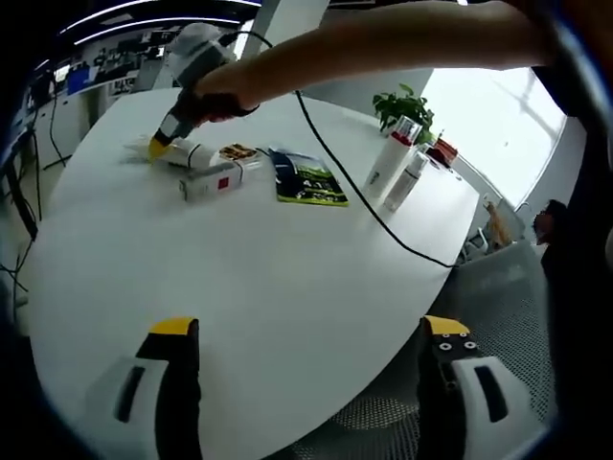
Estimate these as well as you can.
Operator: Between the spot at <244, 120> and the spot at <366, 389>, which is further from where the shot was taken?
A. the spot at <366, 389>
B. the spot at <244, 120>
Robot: B.
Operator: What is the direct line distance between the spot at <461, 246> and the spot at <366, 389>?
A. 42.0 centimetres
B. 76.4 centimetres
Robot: A.
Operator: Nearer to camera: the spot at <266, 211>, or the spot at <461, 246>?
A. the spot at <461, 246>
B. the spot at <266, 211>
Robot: B.
